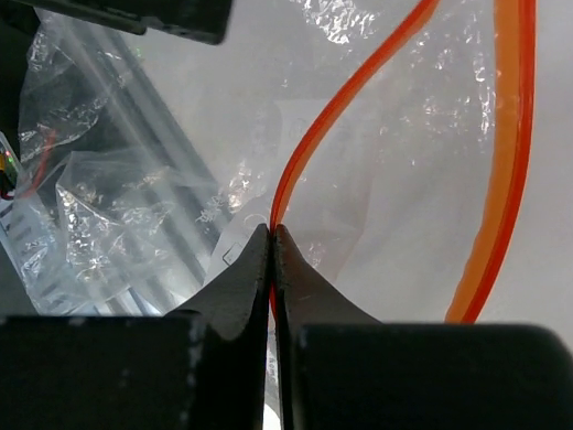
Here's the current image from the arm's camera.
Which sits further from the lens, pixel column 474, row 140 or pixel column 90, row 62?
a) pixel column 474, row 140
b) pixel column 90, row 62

b)

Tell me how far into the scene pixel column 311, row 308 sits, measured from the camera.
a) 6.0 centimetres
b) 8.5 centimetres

b)

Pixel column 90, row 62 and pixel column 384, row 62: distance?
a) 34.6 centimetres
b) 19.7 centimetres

b)

